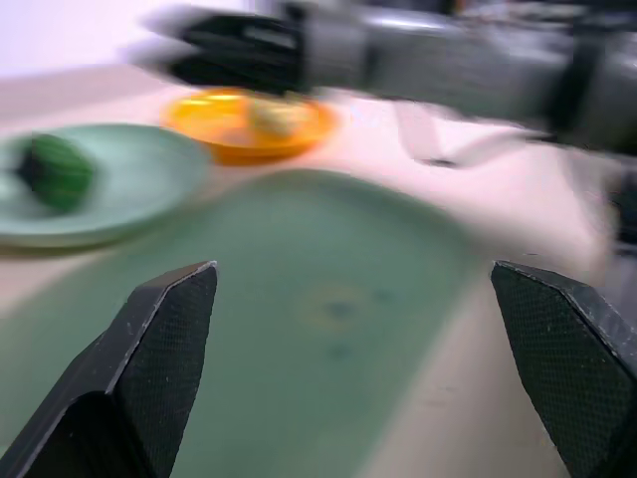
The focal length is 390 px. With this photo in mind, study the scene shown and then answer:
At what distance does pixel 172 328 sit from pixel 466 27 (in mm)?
253

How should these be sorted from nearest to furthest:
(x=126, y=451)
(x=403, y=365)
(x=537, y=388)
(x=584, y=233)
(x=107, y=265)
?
1. (x=126, y=451)
2. (x=537, y=388)
3. (x=403, y=365)
4. (x=107, y=265)
5. (x=584, y=233)

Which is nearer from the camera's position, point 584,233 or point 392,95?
point 392,95

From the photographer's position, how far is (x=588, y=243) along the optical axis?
0.325 meters

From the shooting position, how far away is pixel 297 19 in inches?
9.58

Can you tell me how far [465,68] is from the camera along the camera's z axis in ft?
0.801

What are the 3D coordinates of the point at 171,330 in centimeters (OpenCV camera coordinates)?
(-2.8, 1.7, 7.4)

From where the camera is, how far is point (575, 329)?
0.226 ft

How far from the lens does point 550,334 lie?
3.01 inches

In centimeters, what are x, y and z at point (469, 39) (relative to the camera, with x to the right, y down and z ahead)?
(9.2, -12.3, 23.8)

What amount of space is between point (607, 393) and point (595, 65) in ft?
0.784

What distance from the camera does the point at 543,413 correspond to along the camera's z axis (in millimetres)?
78

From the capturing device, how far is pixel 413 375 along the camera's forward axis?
208mm

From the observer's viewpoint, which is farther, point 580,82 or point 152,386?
point 580,82

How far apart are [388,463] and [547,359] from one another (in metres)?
0.120

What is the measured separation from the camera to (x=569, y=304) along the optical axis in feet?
0.233

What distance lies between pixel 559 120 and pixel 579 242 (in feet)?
0.413

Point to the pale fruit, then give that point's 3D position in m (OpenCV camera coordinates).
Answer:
[271,117], at (-0.051, -0.130, 0.415)
